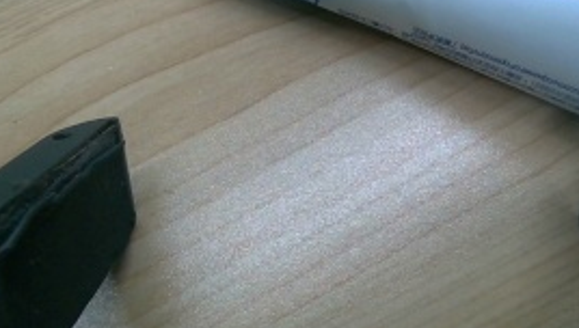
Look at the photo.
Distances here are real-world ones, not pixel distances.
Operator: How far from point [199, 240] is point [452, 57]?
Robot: They're about 67 millimeters apart.
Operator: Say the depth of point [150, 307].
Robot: That's 94 millimeters.
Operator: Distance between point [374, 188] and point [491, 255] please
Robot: approx 27 millimeters
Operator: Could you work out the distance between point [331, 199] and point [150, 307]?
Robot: About 41 millimeters.
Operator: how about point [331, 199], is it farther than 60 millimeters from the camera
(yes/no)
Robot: Yes
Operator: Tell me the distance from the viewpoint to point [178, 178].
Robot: 103 millimeters or so.
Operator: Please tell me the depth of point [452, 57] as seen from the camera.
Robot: 101 millimeters, roughly.
